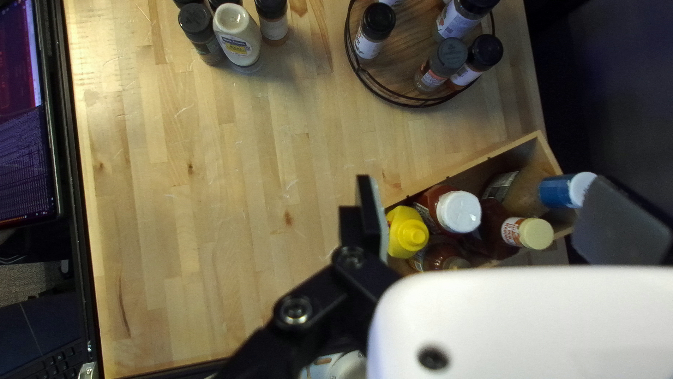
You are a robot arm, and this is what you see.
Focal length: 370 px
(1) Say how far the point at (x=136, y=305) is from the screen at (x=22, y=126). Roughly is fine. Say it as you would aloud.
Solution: Thirty-three centimetres.
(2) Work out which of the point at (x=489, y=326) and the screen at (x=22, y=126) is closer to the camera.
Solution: The point at (x=489, y=326).
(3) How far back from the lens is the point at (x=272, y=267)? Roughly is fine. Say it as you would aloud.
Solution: Fifty-nine centimetres.
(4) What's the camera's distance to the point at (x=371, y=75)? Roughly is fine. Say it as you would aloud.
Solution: Fifty-nine centimetres.
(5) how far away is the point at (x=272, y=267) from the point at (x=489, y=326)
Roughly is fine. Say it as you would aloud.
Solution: Fifty-four centimetres.
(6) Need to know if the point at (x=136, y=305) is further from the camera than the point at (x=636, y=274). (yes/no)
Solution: Yes.
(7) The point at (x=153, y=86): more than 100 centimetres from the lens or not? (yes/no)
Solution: No.
